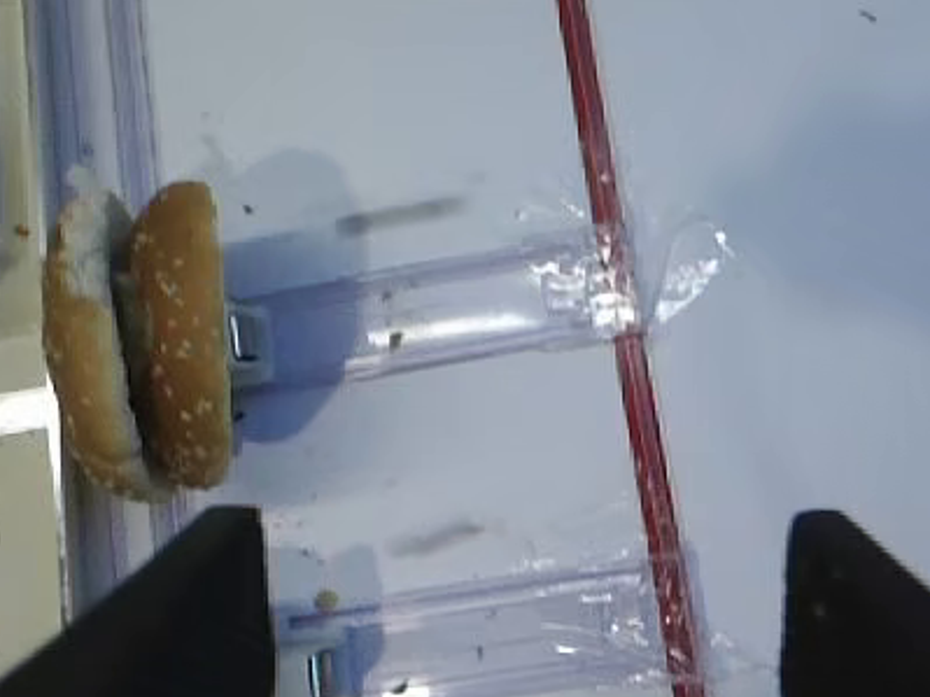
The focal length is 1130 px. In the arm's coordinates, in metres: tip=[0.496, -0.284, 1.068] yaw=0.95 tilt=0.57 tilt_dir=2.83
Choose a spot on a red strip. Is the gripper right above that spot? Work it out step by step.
Red strip: at (653, 486)
Where the gripper would land: (671, 508)
Offset right in the picture ≈ -0.006 m
Offset up in the picture ≈ 0.007 m
Picture right, in the arm's axes = (cos(yaw), sin(yaw)) = (cos(0.95), sin(0.95)) = (0.582, 0.813)
Picture up, in the arm's axes = (-sin(yaw), cos(yaw)) = (-0.813, 0.582)
Move = offset right × picture right + offset up × picture up = -0.006 × (0.582, 0.813) + 0.007 × (-0.813, 0.582) = (-0.009, -0.001) m
New position = tip + move = (0.496, -0.284) + (-0.009, -0.001) = (0.487, -0.285) m
Length of the move = √((-0.009)² + (-0.001)²) = 0.009 m
Lined up (within 0.02 m)? 0.009 < 0.02, so yes
